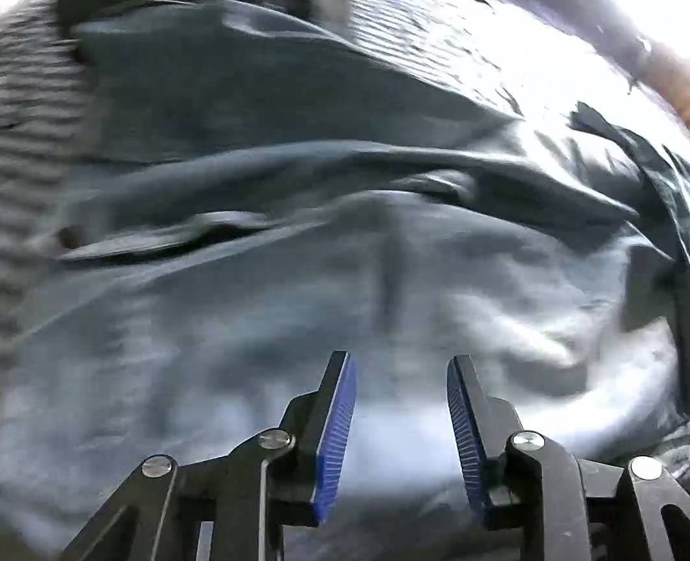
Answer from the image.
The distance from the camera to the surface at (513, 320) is 26.4 centimetres.
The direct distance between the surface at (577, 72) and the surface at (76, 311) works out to 91.3 centimetres.
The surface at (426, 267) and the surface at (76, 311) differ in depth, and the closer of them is the surface at (76, 311).
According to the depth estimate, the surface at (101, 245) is 21.9 centimetres from the camera.
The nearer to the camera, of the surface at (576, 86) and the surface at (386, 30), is the surface at (386, 30).
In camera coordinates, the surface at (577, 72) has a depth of 65.2 centimetres.
